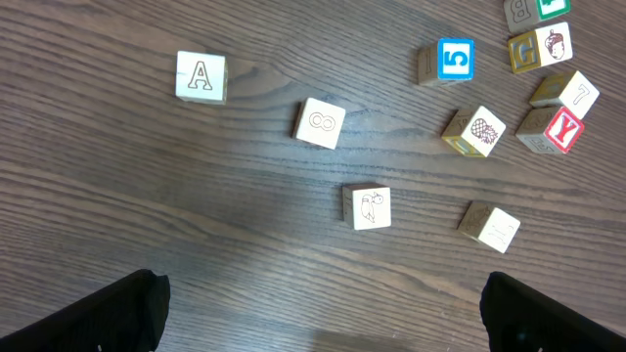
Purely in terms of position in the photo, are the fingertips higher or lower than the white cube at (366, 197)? lower
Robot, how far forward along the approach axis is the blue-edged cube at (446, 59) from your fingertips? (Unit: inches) 7.2 in
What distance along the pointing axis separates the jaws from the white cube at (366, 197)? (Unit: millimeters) 136 mm
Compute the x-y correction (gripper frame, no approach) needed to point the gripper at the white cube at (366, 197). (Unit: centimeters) 3.9 cm to the right, 4.6 cm down
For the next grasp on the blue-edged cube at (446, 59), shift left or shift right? right
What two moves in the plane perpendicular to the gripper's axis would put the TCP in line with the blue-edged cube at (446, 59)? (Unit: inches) 3.9 in to the right, 1.9 in up
